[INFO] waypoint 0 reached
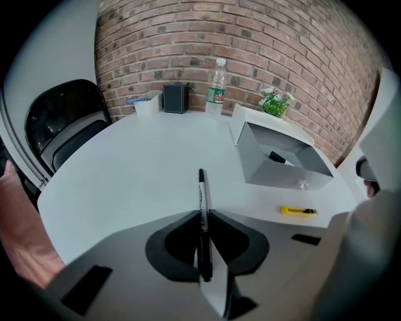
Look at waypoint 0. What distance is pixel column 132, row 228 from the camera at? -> approx. 0.098 m
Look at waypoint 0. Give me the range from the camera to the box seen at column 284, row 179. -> approx. 0.128 m
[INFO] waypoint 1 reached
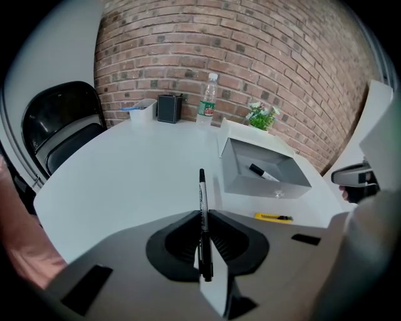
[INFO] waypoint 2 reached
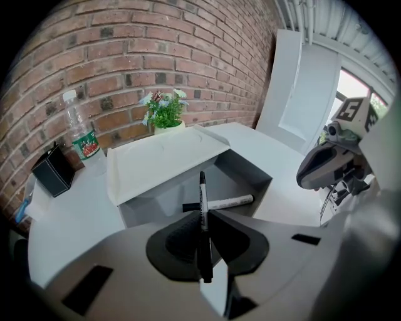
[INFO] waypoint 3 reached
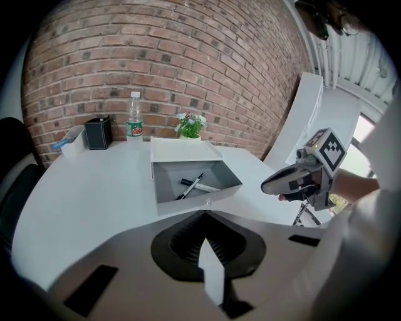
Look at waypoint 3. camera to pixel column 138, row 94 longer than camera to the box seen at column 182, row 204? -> yep
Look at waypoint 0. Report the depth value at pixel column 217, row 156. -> approx. 0.196 m
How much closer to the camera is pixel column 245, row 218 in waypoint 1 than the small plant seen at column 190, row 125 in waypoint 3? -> 0.327 m
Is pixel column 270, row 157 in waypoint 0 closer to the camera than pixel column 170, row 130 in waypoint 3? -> yep
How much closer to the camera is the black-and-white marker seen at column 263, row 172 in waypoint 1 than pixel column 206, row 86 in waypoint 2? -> 0.182 m
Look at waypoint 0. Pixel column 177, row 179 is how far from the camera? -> approx. 0.143 m
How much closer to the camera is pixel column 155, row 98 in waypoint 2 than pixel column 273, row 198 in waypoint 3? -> 0.104 m
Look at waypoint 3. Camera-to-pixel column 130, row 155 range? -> approx. 0.319 m
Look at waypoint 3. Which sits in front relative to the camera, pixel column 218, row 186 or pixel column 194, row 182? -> pixel column 194, row 182
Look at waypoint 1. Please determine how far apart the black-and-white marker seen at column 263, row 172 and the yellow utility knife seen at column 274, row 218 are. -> approx. 0.115 m
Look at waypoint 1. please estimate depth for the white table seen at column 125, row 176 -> approx. 0.160 m
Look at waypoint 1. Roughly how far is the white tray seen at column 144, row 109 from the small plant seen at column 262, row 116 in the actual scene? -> approx. 0.503 m
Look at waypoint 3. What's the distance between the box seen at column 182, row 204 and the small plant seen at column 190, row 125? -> approx. 0.332 m
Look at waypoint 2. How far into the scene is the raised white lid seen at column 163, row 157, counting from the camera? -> approx. 0.164 m
